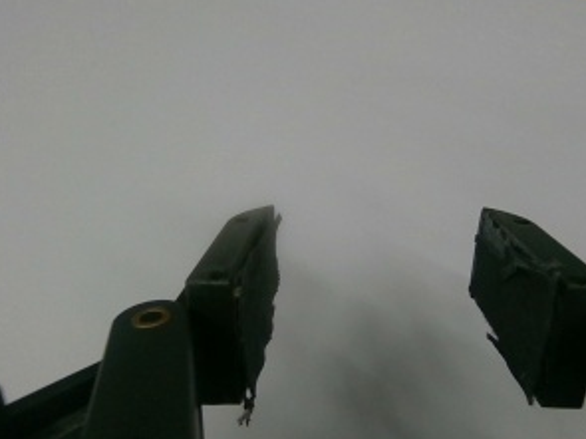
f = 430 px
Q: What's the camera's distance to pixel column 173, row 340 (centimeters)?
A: About 6.5 centimeters
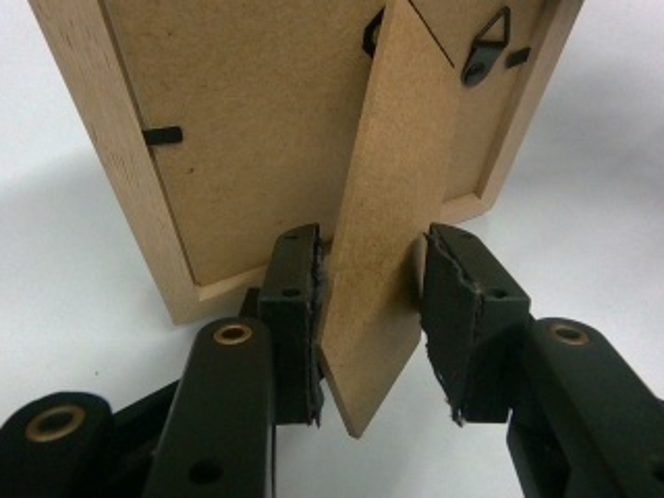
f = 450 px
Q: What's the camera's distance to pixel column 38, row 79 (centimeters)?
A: About 19.6 centimeters
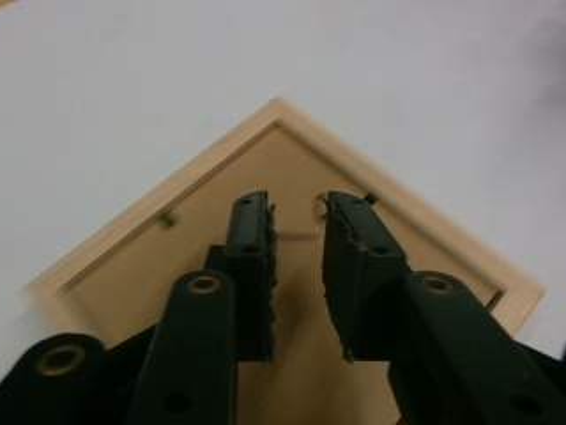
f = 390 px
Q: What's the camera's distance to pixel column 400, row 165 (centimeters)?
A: About 18.4 centimeters
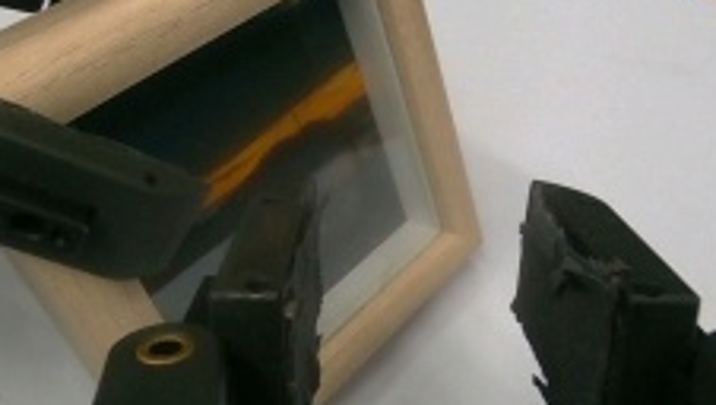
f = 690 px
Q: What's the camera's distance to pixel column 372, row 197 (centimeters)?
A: About 19.9 centimeters
